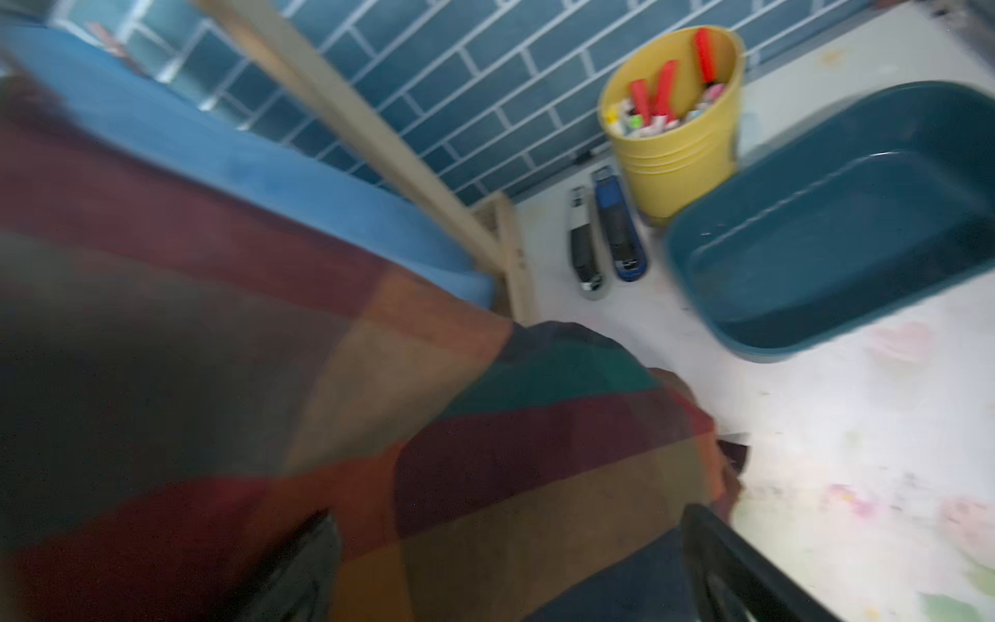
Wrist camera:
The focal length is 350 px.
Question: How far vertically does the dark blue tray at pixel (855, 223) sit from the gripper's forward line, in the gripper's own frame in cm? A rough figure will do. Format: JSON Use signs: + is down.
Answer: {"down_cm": -2}

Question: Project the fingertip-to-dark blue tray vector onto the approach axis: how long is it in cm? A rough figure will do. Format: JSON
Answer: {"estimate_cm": 28}

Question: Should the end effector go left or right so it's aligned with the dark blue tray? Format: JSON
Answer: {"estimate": "right"}

